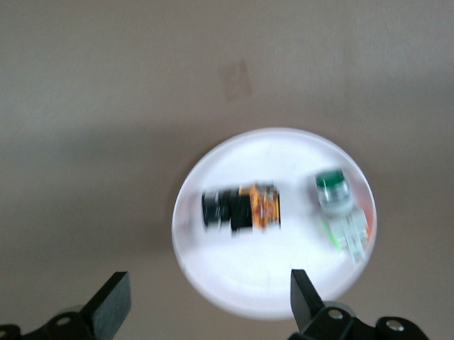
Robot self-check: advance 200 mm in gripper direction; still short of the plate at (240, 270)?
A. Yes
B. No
B

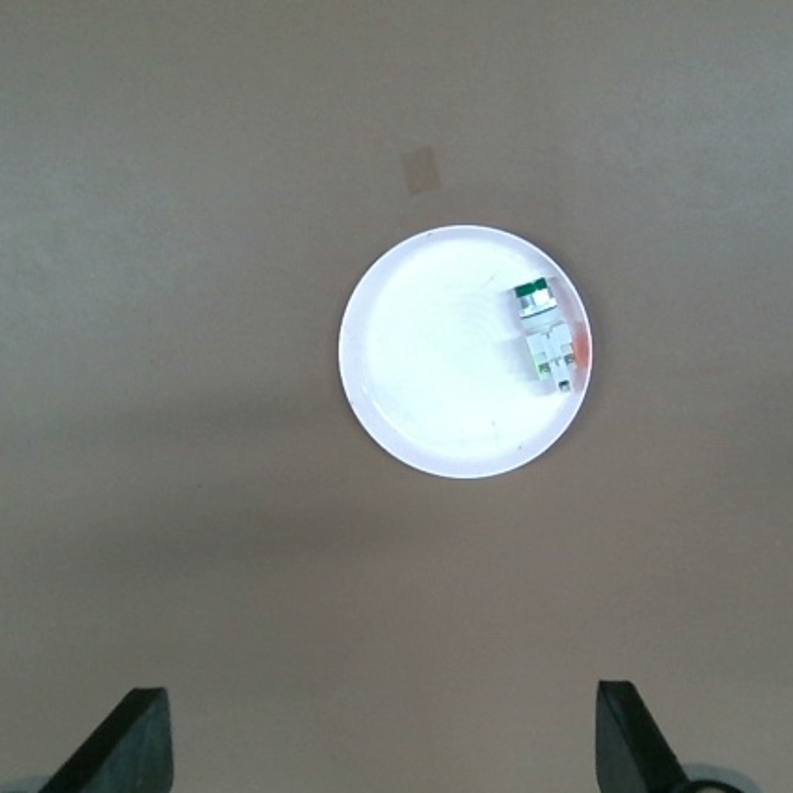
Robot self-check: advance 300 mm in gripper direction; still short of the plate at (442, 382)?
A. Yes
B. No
A

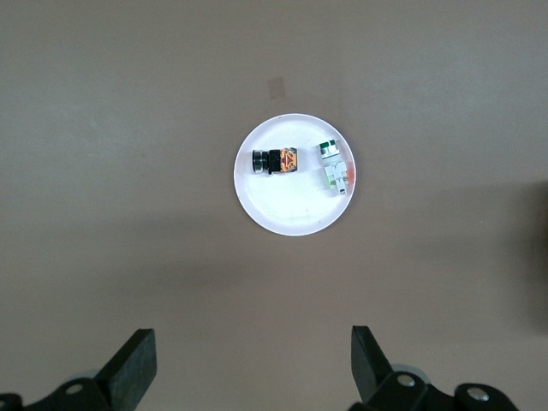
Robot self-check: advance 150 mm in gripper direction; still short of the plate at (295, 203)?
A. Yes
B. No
A

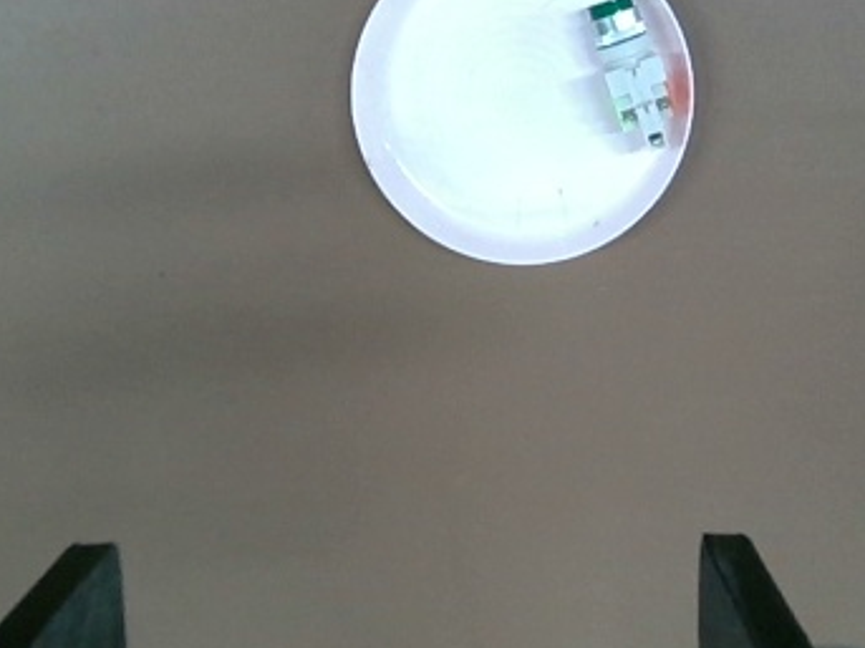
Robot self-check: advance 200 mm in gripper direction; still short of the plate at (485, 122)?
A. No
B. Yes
B

